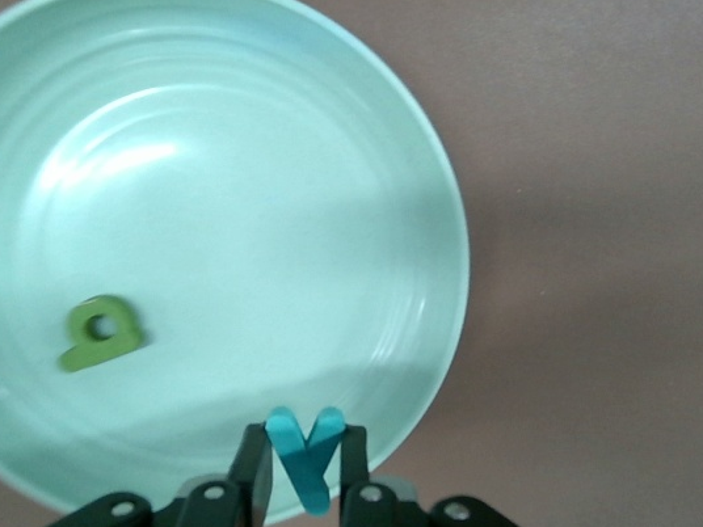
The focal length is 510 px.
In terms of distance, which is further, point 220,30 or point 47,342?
point 47,342

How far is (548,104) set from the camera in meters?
0.20

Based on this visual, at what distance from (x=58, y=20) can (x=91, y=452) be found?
0.16m

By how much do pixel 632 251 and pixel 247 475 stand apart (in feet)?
0.59

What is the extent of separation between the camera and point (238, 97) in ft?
0.60

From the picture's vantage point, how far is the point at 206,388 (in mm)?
203

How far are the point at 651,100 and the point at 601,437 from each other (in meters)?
0.15

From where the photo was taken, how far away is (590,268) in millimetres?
215

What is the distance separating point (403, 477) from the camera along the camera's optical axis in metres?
0.22

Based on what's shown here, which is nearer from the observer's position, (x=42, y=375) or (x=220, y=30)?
(x=220, y=30)

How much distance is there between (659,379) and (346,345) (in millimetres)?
143

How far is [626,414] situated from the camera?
0.23m

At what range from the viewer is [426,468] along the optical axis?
0.733 feet

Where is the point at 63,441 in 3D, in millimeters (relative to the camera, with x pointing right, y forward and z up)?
(-112, 193, -69)

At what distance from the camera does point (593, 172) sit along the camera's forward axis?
20.8cm

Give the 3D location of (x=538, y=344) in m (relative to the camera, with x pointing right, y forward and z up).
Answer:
(0.080, 0.219, -0.035)

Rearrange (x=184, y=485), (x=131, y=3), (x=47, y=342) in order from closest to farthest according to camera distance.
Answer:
(x=184, y=485) < (x=131, y=3) < (x=47, y=342)

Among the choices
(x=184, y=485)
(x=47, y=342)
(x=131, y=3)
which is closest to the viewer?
(x=184, y=485)

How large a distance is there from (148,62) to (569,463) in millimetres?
241

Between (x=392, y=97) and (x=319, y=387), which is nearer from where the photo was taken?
(x=392, y=97)

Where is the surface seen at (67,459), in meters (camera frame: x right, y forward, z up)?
(-0.110, 0.191, -0.076)

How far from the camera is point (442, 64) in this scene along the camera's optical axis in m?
0.20

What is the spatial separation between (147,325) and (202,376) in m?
0.03
